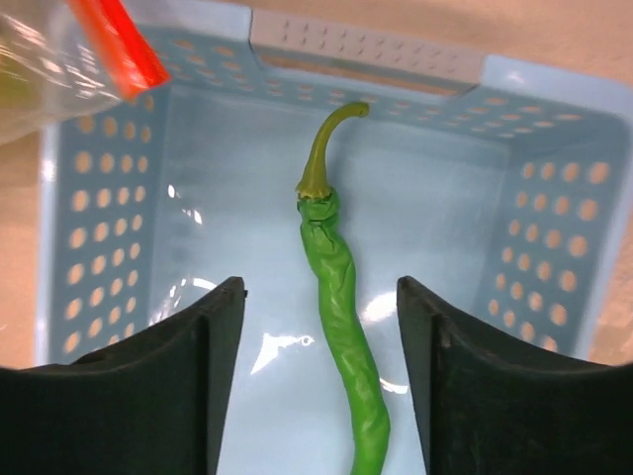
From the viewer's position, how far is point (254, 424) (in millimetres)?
244

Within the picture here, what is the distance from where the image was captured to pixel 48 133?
13.3 centimetres

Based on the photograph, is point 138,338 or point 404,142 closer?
point 138,338

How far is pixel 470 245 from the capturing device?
225 mm

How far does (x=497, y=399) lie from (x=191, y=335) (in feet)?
0.21

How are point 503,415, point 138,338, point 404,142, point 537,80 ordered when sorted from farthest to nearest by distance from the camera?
point 404,142 > point 537,80 > point 138,338 > point 503,415

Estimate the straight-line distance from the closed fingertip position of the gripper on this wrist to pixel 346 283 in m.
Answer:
0.06

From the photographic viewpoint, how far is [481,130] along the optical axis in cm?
19.3

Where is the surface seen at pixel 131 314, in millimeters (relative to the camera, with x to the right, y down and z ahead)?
(-105, 39, 212)

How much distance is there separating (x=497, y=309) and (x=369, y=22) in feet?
0.55

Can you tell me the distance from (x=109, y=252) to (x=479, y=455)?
173 millimetres

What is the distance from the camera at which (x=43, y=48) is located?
11.0cm

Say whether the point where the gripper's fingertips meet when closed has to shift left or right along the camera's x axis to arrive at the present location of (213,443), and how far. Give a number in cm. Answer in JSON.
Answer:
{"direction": "left", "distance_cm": 3.0}

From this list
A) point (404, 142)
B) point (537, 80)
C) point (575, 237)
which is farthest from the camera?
point (404, 142)

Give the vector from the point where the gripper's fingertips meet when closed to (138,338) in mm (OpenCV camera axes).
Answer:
(-41, 6, -62)

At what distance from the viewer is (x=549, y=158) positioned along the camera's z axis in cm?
18.3

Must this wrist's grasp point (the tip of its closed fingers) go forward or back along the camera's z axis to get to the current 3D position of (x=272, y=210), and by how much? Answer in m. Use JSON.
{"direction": "forward", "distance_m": 0.068}

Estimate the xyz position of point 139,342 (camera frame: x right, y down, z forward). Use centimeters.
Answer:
(-4.0, 2.2, 8.4)

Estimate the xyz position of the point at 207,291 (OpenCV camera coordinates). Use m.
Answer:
(-0.068, 0.028, 0.226)

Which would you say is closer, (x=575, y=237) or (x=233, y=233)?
(x=575, y=237)

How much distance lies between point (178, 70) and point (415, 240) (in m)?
0.15

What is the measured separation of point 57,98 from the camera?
111mm

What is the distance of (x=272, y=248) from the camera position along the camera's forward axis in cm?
22.2

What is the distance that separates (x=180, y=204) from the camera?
21.7cm

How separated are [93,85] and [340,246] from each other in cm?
13.1

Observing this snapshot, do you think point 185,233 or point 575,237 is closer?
point 575,237
